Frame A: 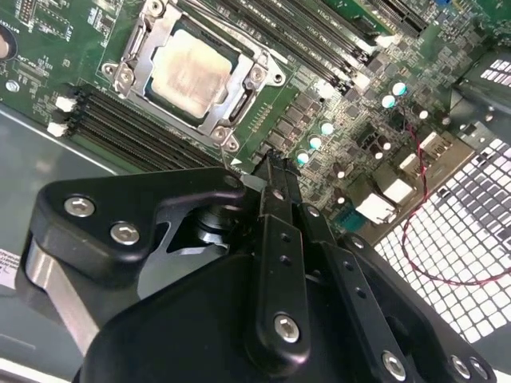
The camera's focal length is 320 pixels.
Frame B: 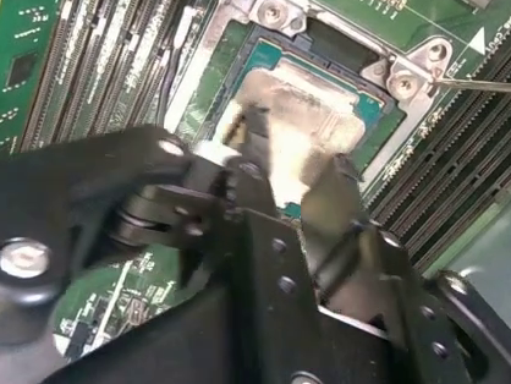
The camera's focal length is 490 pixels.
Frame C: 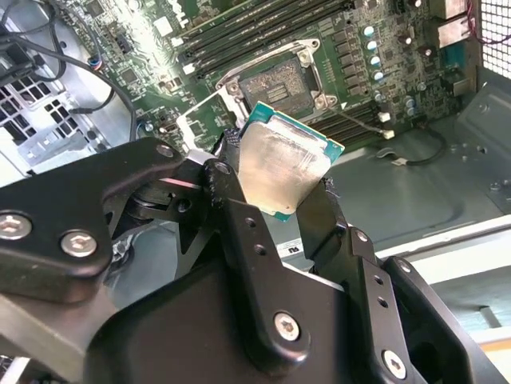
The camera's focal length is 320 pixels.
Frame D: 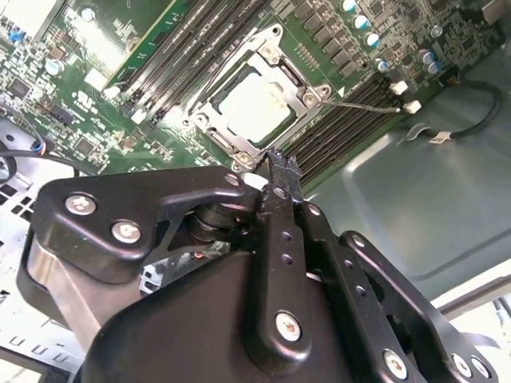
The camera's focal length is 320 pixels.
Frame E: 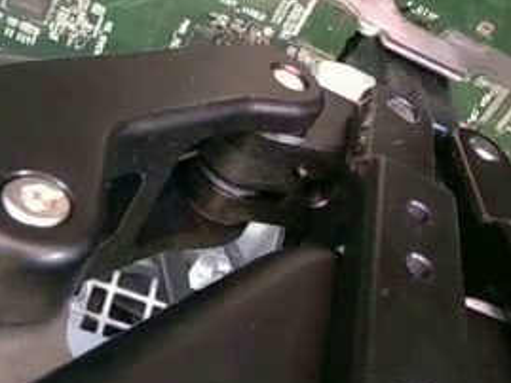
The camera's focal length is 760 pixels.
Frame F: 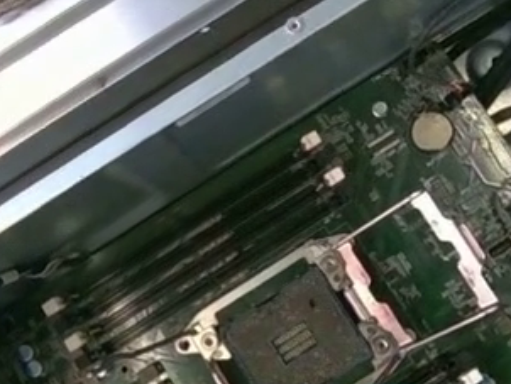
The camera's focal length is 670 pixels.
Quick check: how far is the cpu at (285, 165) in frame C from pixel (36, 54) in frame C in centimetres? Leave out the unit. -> 30.2
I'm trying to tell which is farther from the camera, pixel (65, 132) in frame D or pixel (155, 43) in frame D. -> pixel (65, 132) in frame D
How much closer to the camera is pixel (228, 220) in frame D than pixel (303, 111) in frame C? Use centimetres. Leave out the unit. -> 20.4
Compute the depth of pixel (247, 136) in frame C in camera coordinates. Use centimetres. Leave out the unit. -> 13.7
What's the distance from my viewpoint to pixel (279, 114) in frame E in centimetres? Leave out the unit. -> 11.2
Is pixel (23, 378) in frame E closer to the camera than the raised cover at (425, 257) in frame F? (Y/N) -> Y.
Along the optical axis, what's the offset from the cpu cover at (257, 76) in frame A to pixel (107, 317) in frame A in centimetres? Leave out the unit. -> -13.4
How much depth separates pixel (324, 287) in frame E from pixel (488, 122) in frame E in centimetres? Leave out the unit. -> 13.2
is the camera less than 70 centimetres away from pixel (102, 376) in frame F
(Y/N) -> Y.
